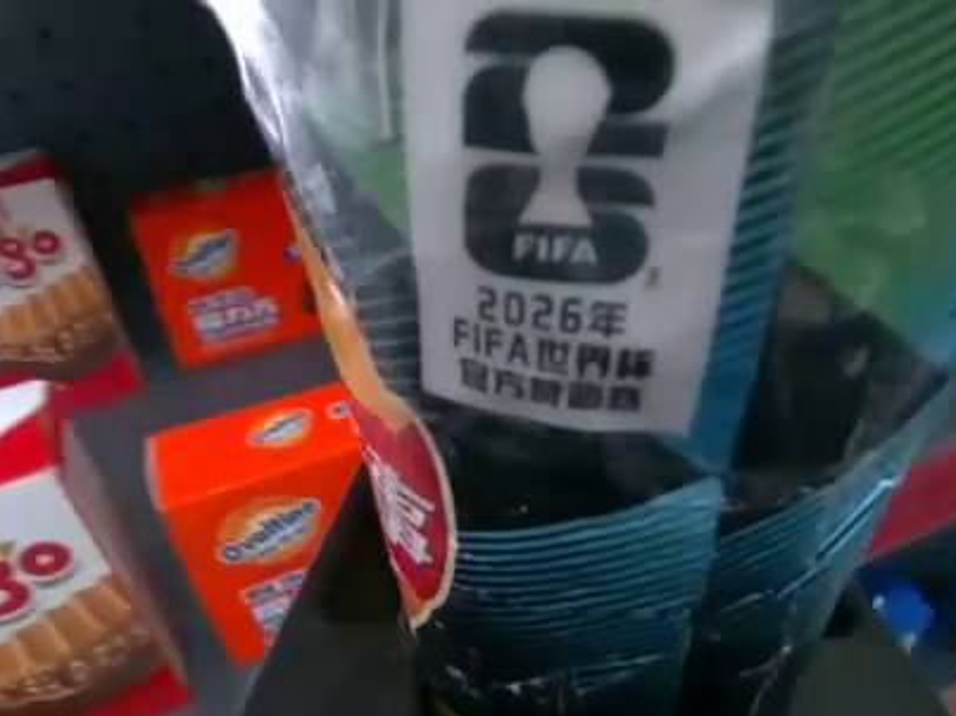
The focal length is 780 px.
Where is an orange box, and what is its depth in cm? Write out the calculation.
Position in the image: (215, 224)
Endpoints: (199, 183), (246, 350)
Apparent size = √((246 - 199)² + (350 - 183)²) = 173 px
Actual size ≈ 9.8 cm
Depth = focal length × actual size / apparent size = 780 × 9.8 / 173 = 44.2 cm
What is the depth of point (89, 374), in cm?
43.6
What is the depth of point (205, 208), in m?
0.423
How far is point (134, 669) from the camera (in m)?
0.278
